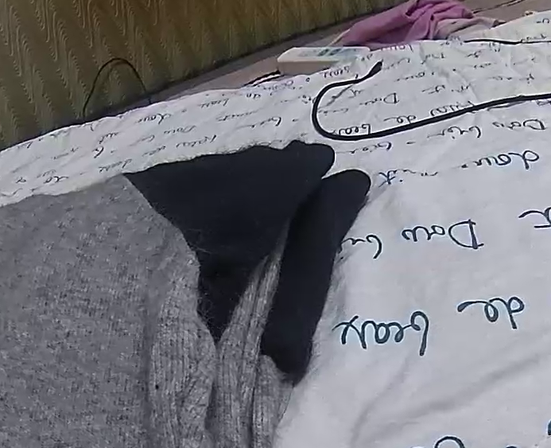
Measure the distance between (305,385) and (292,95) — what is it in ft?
1.478

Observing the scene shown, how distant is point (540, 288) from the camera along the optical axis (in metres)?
0.202

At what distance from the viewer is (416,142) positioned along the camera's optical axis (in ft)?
1.225

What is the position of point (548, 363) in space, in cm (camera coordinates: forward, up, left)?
(16.6, -4.0, -8.5)

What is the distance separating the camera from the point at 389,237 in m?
0.266

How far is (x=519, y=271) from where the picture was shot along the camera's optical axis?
21.5 centimetres

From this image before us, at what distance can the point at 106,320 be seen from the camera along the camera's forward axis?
0.206m

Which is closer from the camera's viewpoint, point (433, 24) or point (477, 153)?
point (477, 153)

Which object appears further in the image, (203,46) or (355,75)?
(203,46)

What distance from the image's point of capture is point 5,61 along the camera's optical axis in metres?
1.031

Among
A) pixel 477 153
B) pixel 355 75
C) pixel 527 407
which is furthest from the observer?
pixel 355 75

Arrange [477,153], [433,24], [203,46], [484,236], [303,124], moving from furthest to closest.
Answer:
1. [203,46]
2. [433,24]
3. [303,124]
4. [477,153]
5. [484,236]

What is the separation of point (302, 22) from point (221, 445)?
4.753 ft

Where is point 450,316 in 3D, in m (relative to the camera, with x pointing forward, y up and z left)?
(0.202, -0.031, -0.062)

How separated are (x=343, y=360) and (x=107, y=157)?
0.444m

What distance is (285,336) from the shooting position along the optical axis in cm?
18.8

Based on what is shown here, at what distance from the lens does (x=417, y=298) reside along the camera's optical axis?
21.7cm

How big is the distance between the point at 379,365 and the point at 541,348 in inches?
2.12

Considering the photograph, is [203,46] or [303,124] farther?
[203,46]

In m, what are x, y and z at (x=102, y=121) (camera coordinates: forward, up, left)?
(0.737, 0.138, 0.219)

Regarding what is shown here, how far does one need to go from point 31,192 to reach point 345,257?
0.405 meters

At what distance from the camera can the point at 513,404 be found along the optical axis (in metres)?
0.156

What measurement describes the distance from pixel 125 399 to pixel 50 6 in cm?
109.6
